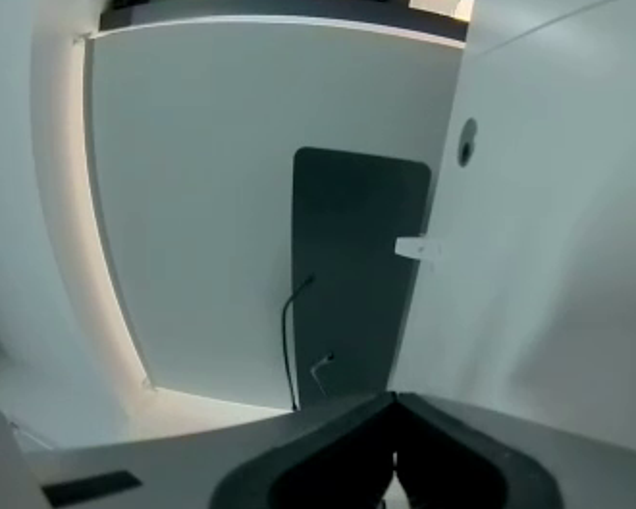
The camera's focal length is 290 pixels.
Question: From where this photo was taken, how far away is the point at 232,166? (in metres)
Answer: 0.663 m

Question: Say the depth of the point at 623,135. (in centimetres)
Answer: 8.9 cm

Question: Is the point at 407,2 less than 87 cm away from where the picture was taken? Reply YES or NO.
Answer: YES

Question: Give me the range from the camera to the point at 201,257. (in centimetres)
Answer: 78.2 cm

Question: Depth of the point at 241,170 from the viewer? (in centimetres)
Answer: 66.3 cm

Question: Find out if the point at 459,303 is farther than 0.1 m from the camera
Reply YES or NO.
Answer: YES

